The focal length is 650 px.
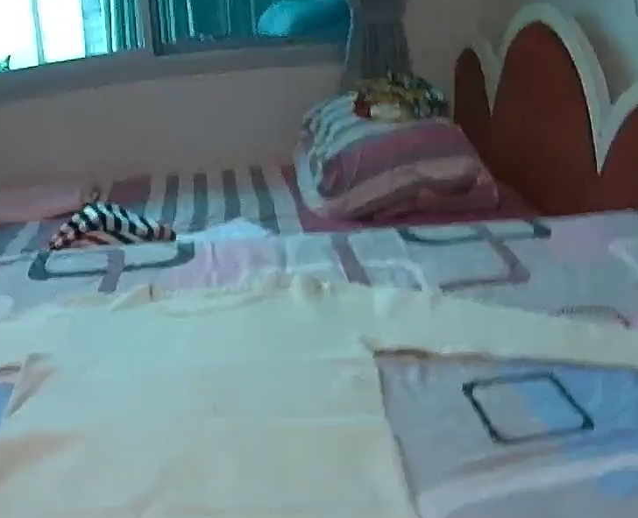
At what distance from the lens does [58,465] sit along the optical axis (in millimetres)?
499

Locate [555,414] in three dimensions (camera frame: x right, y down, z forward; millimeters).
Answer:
(238, 146, 610)

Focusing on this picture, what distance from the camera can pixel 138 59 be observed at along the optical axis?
2.38 meters

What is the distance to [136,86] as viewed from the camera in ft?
7.85

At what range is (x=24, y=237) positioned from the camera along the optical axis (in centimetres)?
190.6

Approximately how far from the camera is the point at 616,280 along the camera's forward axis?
0.94 meters

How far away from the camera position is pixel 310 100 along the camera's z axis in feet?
8.21

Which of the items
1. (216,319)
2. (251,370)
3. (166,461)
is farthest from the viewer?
(216,319)

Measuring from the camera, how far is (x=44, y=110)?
2.35 m

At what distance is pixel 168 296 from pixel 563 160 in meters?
1.30

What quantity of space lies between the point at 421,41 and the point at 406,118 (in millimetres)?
592

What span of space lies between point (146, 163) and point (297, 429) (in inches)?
81.49

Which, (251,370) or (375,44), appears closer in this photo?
(251,370)

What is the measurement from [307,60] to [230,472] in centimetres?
219.1

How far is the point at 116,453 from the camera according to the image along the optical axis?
521 mm

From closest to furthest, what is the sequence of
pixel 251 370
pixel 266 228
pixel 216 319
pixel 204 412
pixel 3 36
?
pixel 204 412 → pixel 251 370 → pixel 216 319 → pixel 266 228 → pixel 3 36

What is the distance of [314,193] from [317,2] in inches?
39.58

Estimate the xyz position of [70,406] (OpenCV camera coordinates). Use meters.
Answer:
(-0.239, 0.137, 0.584)

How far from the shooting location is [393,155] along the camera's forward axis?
1.92 meters

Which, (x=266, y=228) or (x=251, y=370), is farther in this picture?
(x=266, y=228)

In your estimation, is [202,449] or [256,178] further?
[256,178]

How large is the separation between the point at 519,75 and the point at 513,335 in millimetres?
1436

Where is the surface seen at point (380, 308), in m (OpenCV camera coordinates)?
(0.077, 0.060, 0.813)
